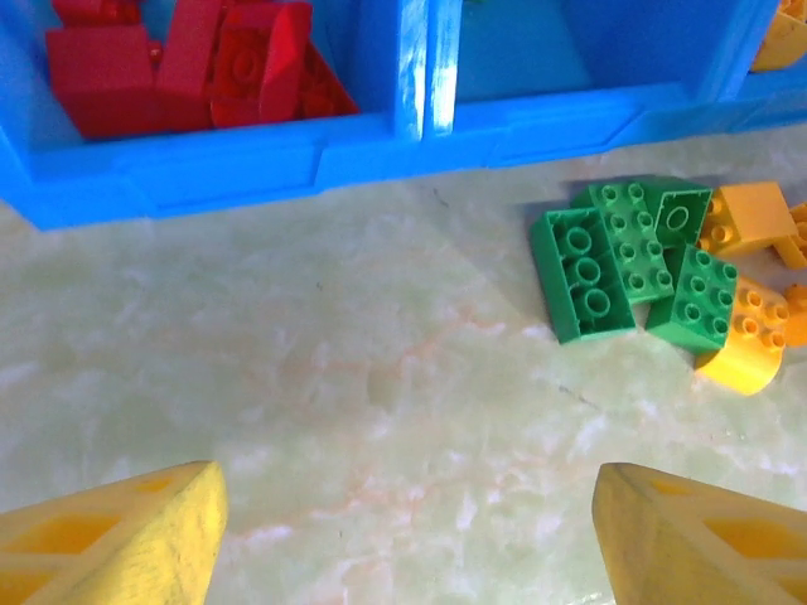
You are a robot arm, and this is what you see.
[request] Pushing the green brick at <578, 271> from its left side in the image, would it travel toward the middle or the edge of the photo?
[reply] the edge
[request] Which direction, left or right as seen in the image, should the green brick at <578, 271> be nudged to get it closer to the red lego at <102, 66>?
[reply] left
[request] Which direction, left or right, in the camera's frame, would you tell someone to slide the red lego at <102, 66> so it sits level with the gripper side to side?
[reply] right
